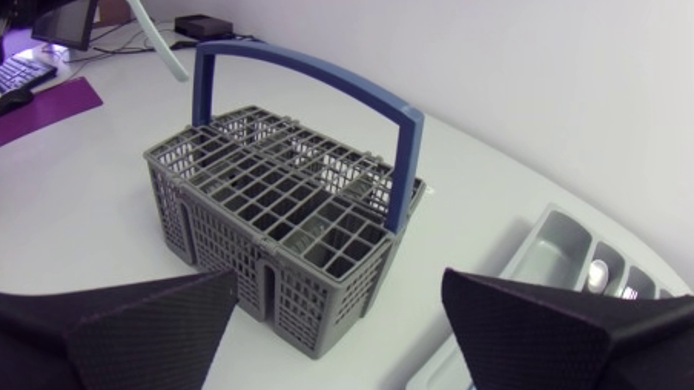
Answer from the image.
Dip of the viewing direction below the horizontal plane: 37°
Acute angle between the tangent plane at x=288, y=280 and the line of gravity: 2°
